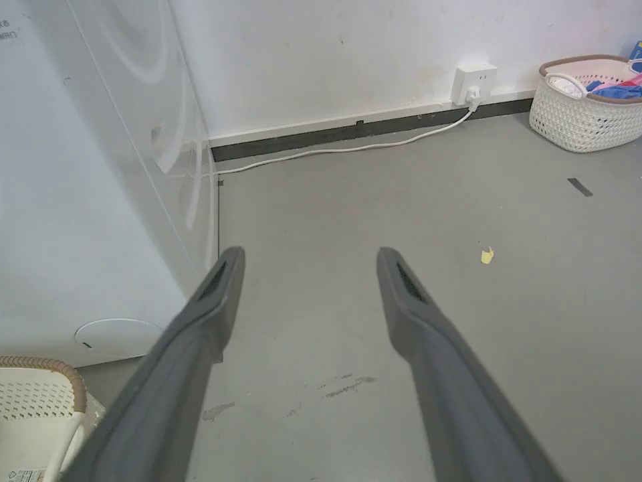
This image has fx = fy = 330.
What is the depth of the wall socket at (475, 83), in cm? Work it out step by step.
Actual size ≈ 10.5 cm
Endpoints: (453, 82), (494, 85)
Apparent size = √((494 − 453)² + (85 − 82)²) = 41 px
Distance from the camera = focal length × actual size / apparent size = 330 × 10.5 / 41 = 84.5 cm
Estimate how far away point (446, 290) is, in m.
0.560
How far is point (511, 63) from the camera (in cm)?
82.4
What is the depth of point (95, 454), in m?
0.052
